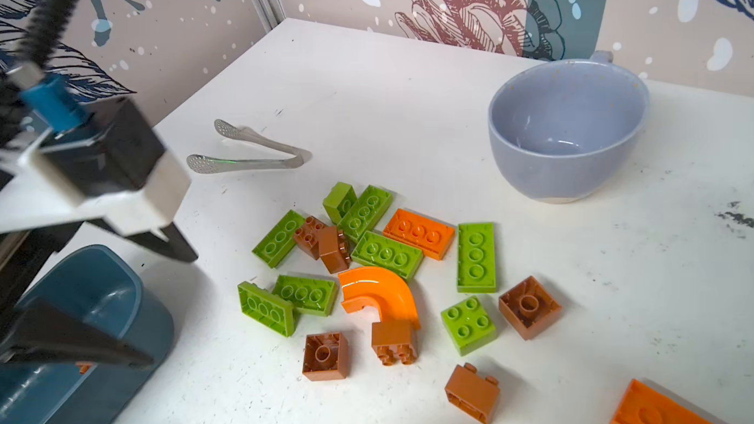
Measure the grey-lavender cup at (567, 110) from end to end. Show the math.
Physical size ≈ 12.0 cm
Endpoints: (557, 60), (586, 195)
Size in the image = √((586 − 557)² + (195 − 60)²) = 138 px
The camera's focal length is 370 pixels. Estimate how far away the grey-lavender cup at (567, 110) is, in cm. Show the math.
Depth = focal length × physical size / size in the image = 370 × 12.0 / 138 = 32.2 cm
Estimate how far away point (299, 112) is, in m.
0.55
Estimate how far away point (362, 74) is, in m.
0.56
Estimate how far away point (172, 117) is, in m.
0.66
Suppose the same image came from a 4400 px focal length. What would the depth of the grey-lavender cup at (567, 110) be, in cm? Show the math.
Depth = focal length × physical size / size in the image = 4400 × 12.0 / 138 = 382.6 cm
